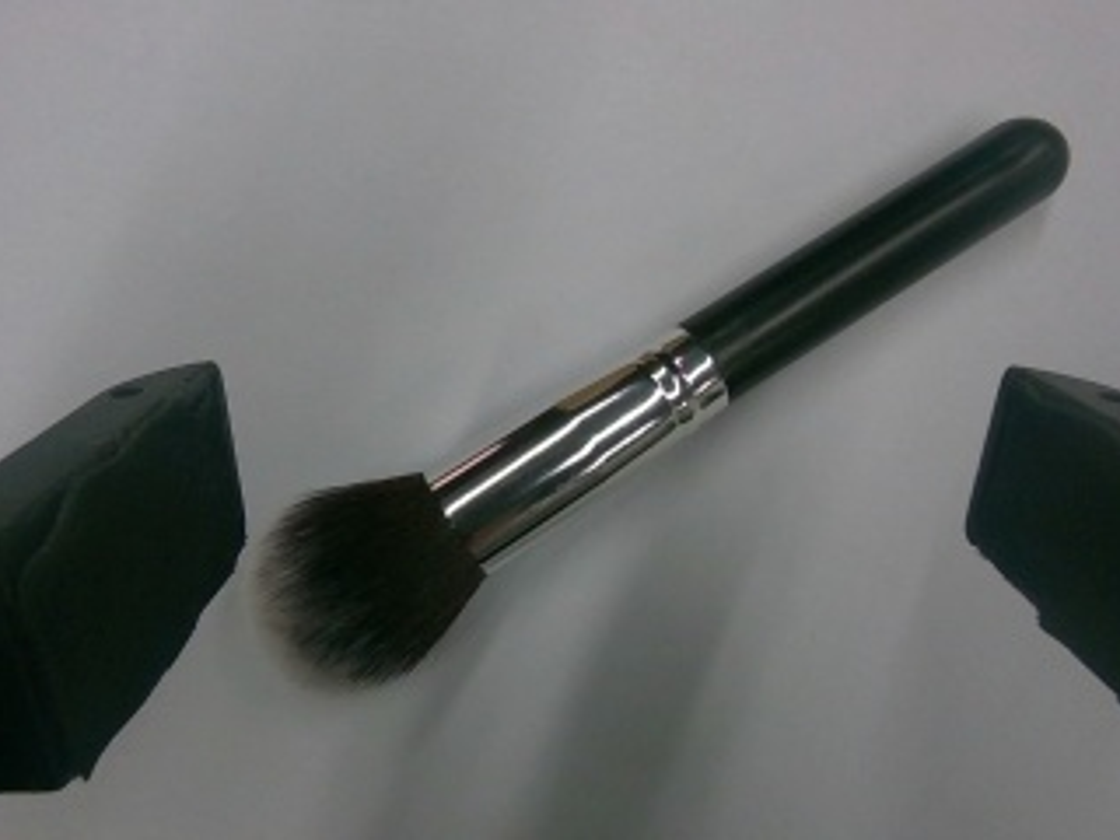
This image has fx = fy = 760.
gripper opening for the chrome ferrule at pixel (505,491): 0.6 in.
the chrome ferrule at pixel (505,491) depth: 4.9 in.
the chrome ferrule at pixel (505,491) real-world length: 2.0 in.
